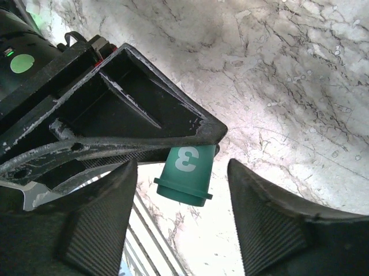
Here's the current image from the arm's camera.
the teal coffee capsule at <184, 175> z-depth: 12.6 cm
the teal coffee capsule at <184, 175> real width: 2.8 cm
